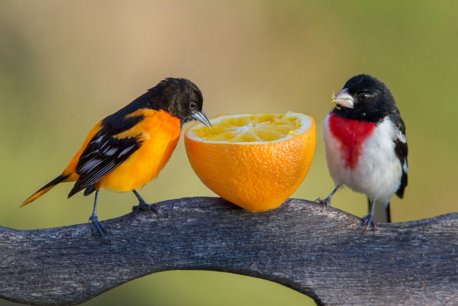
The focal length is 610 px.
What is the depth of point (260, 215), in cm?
39.7
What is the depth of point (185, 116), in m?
0.42
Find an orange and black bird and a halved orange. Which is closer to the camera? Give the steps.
Orange and black bird: at (131, 145), depth ≈ 40.0 cm
Halved orange: at (253, 156), depth ≈ 34.9 cm
Comparison: 34.9 < 40.0
Closer to the camera: halved orange
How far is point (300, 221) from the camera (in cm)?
39.3
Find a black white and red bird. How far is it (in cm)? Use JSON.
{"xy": [366, 144], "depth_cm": 41.2}
